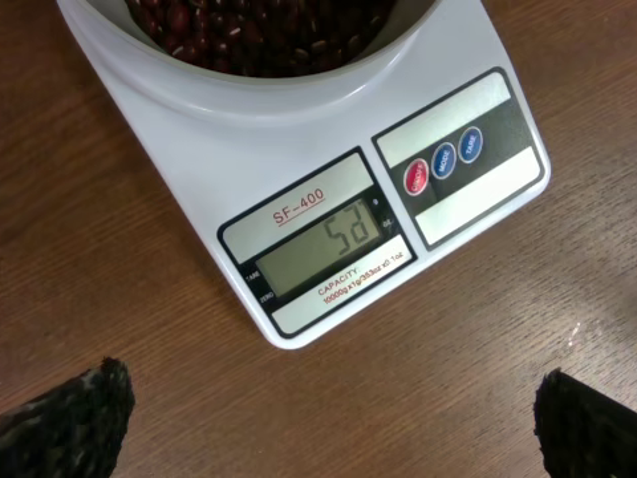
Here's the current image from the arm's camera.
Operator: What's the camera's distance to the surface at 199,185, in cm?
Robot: 16.9 centimetres
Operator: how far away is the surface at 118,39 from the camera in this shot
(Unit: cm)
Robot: 14.8 centimetres
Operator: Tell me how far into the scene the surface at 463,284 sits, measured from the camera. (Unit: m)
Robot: 0.207 metres
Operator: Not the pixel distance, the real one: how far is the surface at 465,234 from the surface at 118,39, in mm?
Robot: 154 millimetres
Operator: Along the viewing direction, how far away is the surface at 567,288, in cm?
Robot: 21.5 centimetres
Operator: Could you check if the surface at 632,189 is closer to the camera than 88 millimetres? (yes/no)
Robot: No
